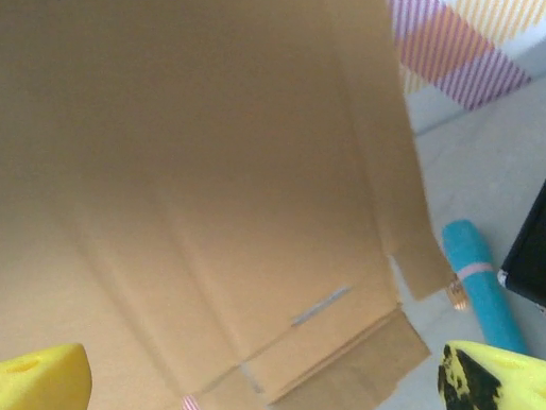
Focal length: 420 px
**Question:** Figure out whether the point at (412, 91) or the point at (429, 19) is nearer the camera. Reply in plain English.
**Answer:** I'd say the point at (429, 19).

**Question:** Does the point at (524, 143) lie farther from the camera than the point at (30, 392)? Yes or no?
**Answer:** Yes

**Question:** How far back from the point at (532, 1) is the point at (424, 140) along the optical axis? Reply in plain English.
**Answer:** Estimated 211 millimetres.

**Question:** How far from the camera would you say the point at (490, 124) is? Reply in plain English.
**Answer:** The camera is 549 millimetres from the point at (490, 124).

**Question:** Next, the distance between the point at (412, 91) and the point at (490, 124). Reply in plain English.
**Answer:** I'd say 107 millimetres.

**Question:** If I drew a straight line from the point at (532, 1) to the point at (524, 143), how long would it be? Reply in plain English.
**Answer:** Around 157 millimetres, point to point.

